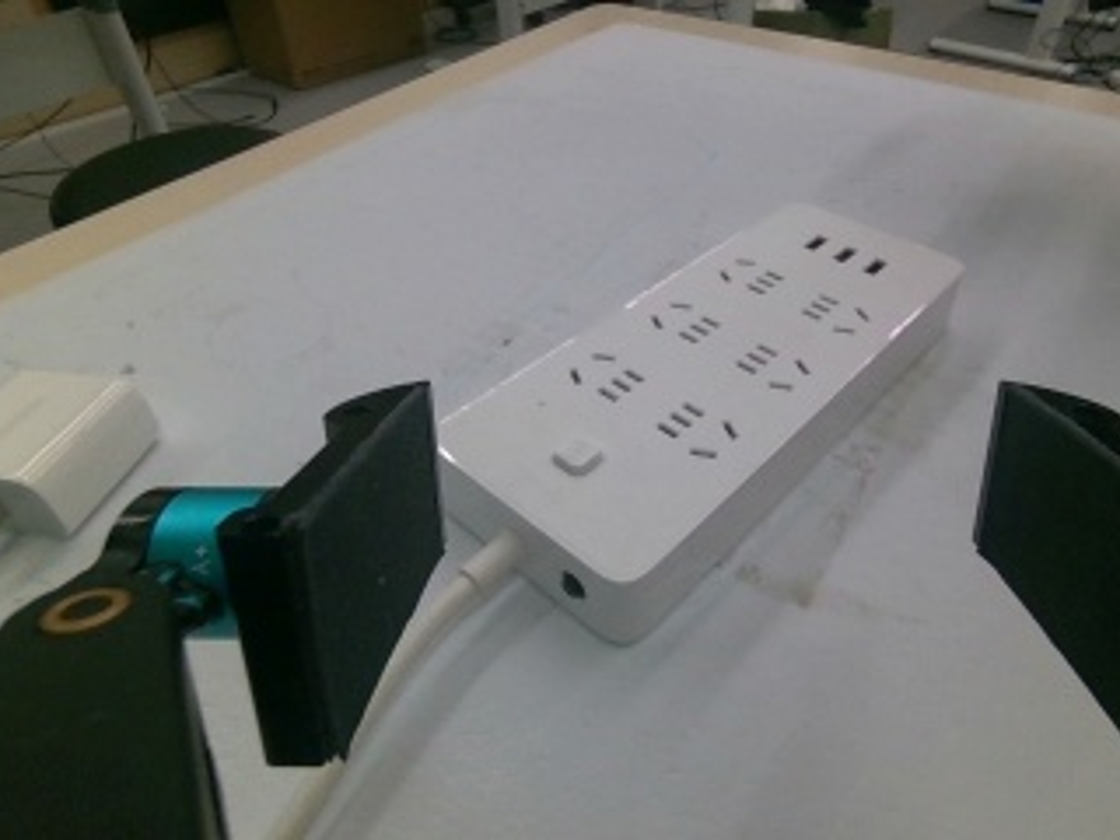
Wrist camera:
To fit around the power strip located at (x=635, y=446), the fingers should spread 9.0 centimeters.
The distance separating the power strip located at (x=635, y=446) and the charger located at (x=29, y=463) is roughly 18.0 centimeters.
